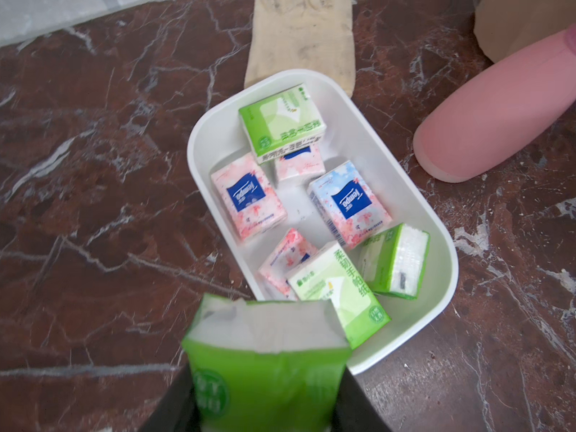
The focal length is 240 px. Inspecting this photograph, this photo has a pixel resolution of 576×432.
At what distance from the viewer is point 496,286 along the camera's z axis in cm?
28.3

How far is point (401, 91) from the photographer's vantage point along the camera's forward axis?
1.091 feet

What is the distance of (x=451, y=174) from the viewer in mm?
289

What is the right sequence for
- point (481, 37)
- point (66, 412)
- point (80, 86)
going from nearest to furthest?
point (66, 412), point (80, 86), point (481, 37)

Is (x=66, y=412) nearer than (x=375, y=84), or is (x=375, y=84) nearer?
(x=66, y=412)

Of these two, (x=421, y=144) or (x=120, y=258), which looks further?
(x=421, y=144)

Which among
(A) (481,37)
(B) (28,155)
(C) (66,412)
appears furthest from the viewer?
(A) (481,37)

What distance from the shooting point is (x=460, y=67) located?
351 millimetres

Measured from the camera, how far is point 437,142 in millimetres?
276

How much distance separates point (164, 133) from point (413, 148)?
0.305 meters

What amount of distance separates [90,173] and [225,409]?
30.8cm

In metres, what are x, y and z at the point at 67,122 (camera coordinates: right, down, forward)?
(-0.275, -0.109, 0.274)

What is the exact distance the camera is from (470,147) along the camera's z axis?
252 mm

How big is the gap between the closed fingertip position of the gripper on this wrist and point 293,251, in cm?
14.1

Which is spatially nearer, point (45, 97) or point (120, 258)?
point (120, 258)

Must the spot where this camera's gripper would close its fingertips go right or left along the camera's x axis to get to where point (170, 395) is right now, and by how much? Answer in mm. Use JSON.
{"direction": "left", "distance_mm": 22}

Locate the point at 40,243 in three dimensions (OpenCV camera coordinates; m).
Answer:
(-0.272, 0.029, 0.238)

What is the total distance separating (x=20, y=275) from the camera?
229 mm

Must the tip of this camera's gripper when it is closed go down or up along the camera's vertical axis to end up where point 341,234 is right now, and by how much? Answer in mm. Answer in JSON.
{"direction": "up", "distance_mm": 33}

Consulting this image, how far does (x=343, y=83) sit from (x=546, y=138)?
26.1 cm

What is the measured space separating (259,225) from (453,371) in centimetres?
23.4

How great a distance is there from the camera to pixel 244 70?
0.317m

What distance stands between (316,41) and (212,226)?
269 mm

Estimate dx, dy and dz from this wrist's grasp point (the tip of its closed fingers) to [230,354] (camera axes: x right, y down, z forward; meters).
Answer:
(-0.006, -0.015, -0.031)

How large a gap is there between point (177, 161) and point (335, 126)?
18.6 cm

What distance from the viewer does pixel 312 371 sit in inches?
2.73

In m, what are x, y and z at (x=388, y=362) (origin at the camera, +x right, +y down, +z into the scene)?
(0.098, 0.136, 0.252)
